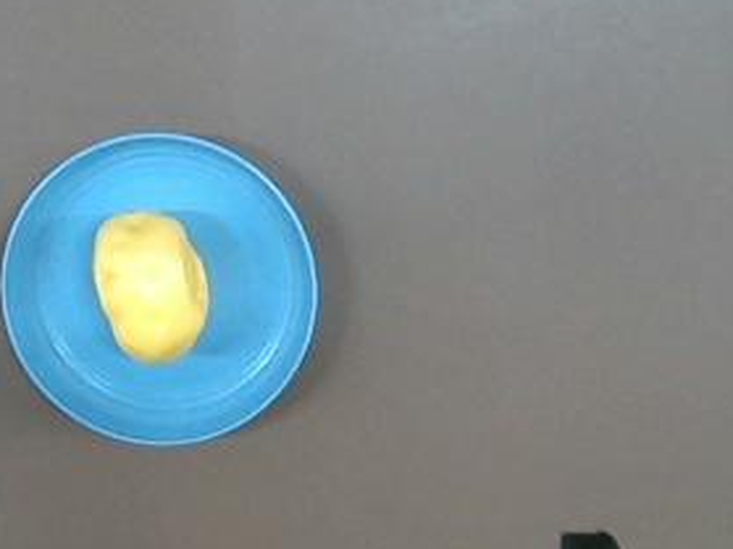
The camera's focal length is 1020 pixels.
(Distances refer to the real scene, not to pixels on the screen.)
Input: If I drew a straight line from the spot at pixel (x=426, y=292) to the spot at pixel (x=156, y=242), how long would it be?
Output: ~17.4 cm
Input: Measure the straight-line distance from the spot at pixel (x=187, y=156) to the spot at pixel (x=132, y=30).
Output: ~8.6 cm
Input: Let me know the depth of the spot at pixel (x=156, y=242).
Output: ~59.9 cm
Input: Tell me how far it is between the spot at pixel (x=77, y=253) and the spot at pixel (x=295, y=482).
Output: ~20.5 cm
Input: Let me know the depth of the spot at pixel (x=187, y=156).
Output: ~62.8 cm
